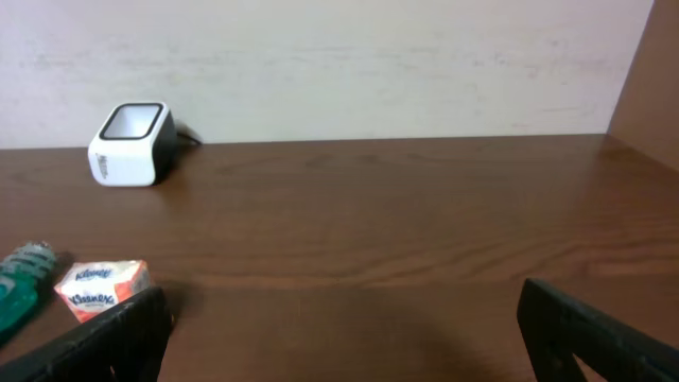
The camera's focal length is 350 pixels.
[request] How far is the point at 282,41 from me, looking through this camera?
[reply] 51.9 cm
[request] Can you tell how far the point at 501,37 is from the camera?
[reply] 52.7 cm
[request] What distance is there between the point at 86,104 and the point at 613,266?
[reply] 74.2 cm
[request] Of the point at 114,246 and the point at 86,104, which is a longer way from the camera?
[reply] the point at 86,104
